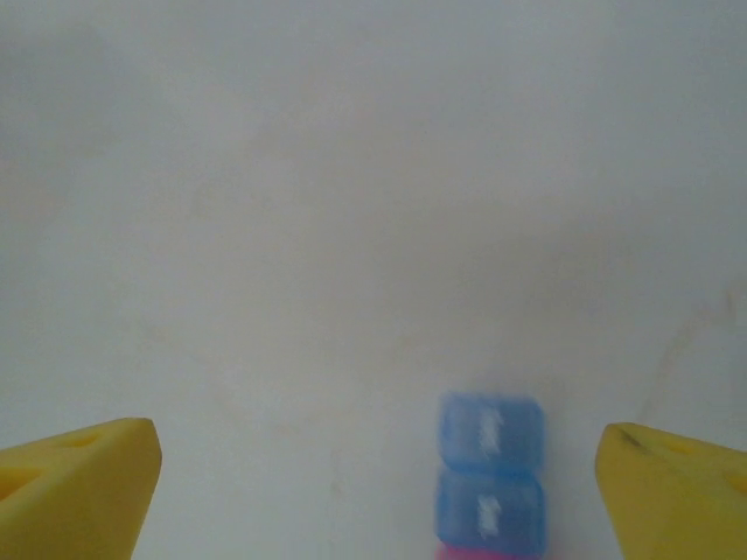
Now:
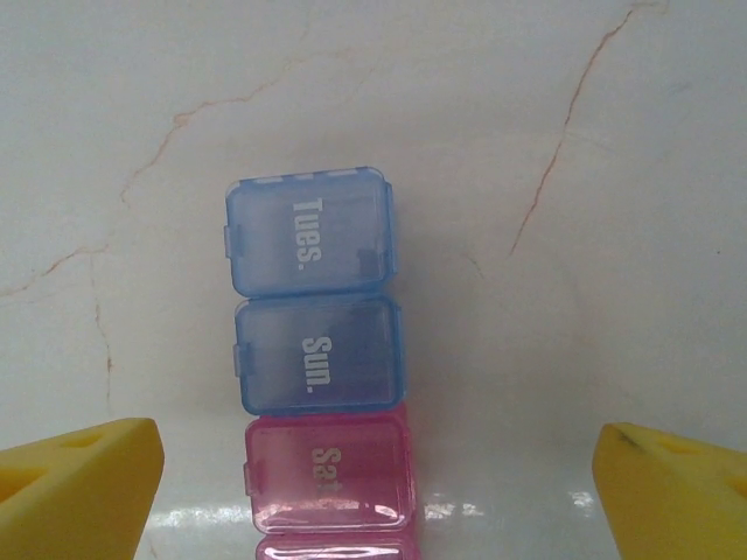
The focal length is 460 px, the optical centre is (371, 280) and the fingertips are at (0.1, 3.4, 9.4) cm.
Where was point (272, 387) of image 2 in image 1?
[455, 524]
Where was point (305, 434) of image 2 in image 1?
out of view
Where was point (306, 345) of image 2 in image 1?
[480, 499]
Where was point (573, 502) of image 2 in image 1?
out of view
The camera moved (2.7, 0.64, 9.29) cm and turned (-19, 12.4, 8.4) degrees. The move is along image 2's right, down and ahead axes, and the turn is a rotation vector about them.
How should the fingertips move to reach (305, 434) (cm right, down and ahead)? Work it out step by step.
Same point in image 1: out of view, so can't triangulate
Estimated depth ≈ 10.6 cm
Right of the camera = (x − centre x) × depth ÷ focal length = (305 − 371) × 10.6 ÷ 460 = -1.5 cm
Down from the camera = (y − centre y) × depth ÷ focal length = (434 − 280) × 10.6 ÷ 460 = 3.5 cm
From the fingertips = (right, down, depth) − fingertips = (-1.5, 3.5, 10.6) − (0.1, 3.4, 9.4) = (-1.6, 0.1, 1.2) cm
Would the fingertips close on that exact spot? maybe
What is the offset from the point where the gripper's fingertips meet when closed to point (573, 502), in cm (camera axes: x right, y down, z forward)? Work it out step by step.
Same point in image 1: out of view, so can't triangulate
Estimated depth ≈ 12.3 cm
Right of the camera = (x − centre x) × depth ÷ focal length = (573 − 371) × 12.3 ÷ 460 = 5.4 cm
Down from the camera = (y − centre y) × depth ÷ focal length = (502 − 280) × 12.3 ÷ 460 = 5.9 cm
From the fingertips = (right, down, depth) − fingertips = (5.4, 5.9, 12.3) − (0.1, 3.4, 9.4) = (5.3, 2.5, 2.9) cm
Would the fingertips close on that exact spot? no
